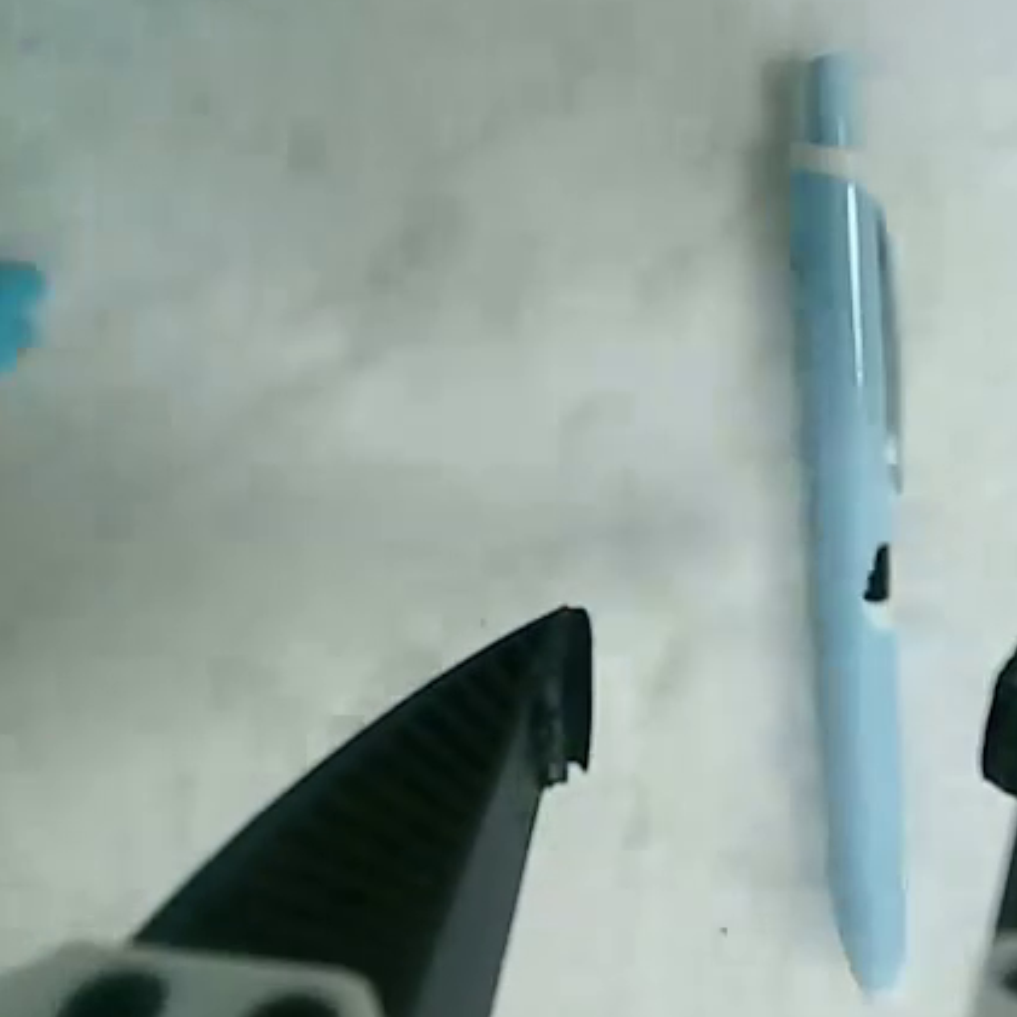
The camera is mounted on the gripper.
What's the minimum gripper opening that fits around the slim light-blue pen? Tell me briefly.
Maybe 0.013 m.

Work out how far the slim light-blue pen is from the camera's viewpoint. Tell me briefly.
It's 0.157 m away.

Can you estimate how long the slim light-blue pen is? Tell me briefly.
I'd guess 0.146 m.

